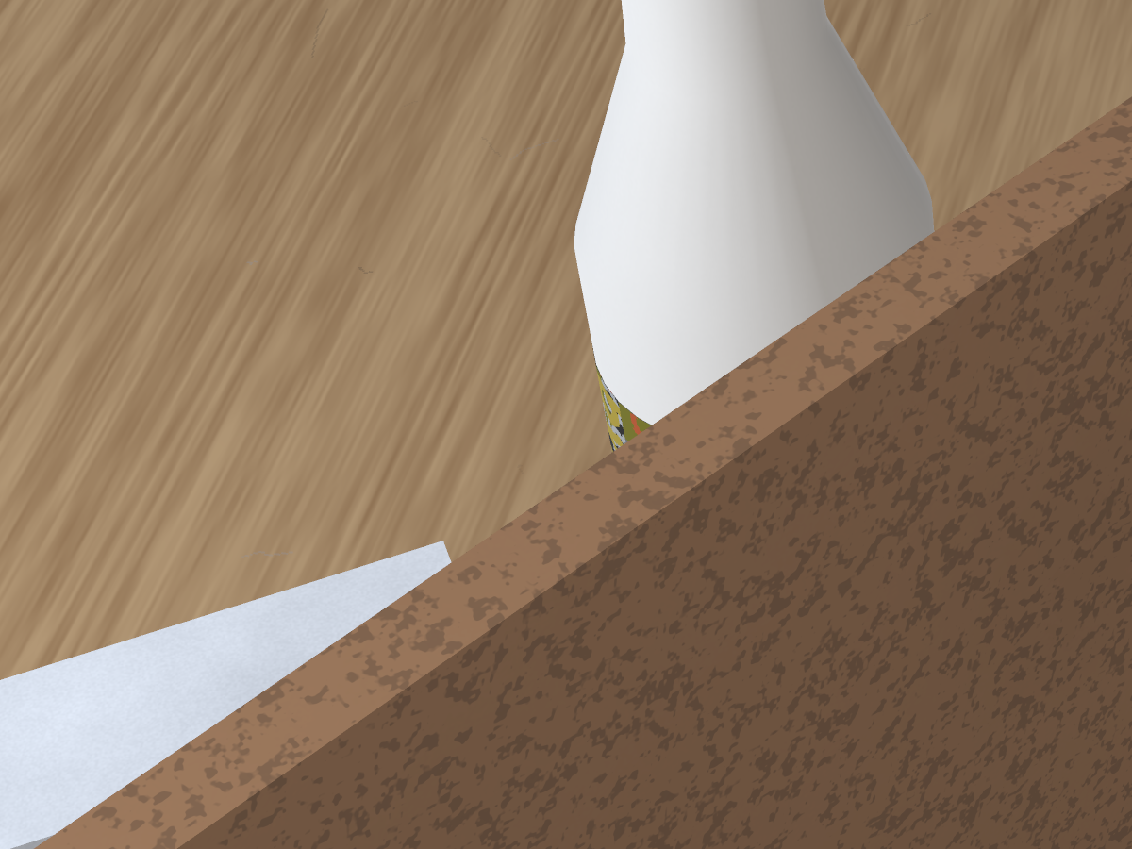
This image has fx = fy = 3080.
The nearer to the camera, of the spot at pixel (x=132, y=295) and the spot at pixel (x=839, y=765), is the spot at pixel (x=839, y=765).
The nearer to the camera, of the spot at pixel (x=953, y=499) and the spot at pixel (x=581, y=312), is the spot at pixel (x=953, y=499).
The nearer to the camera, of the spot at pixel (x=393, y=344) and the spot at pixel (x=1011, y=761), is the spot at pixel (x=1011, y=761).
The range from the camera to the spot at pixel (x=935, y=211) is 28.3 inches.
